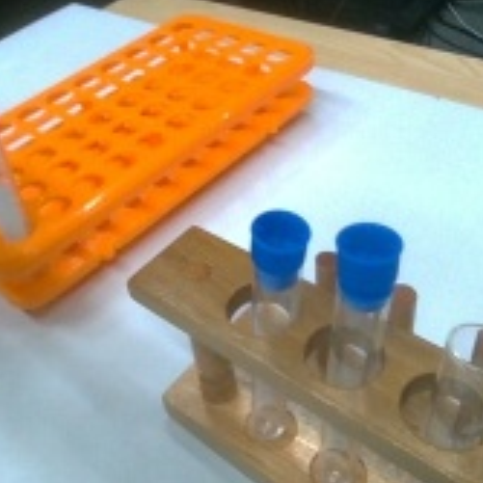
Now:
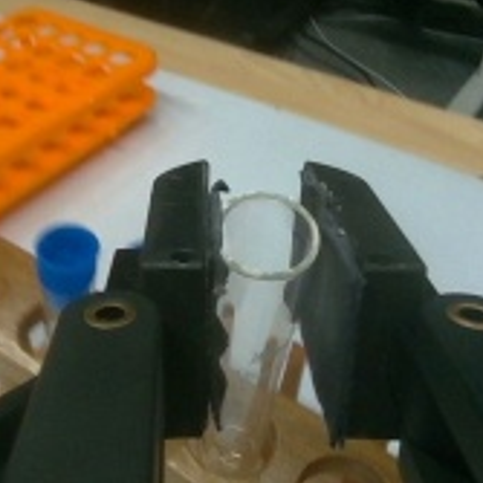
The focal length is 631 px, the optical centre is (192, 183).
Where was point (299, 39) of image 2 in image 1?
[436, 26]
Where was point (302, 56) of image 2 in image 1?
[441, 43]
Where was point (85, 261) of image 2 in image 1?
[294, 243]
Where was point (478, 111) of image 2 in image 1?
out of view
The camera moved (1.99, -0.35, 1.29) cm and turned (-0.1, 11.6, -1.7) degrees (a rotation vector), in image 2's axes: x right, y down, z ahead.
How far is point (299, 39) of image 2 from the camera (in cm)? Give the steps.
Same point in image 1: (436, 26)
Lens distortion: small
With the camera's turn undone = (436, 26) rotated by (0.1, -11.6, 1.7) degrees = (302, 39)
Disparity in x = 302 - 299 = 3 px, too small to triangulate
Depth ≈ 189.4 cm
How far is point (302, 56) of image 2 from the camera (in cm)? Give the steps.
Same point in image 1: (441, 43)
Lens distortion: small
With the camera's turn undone = (441, 43) rotated by (0.1, -11.6, 1.7) degrees = (306, 55)
Disparity in x = 306 - 302 = 4 px, too small to triangulate
Depth ≈ 180.5 cm
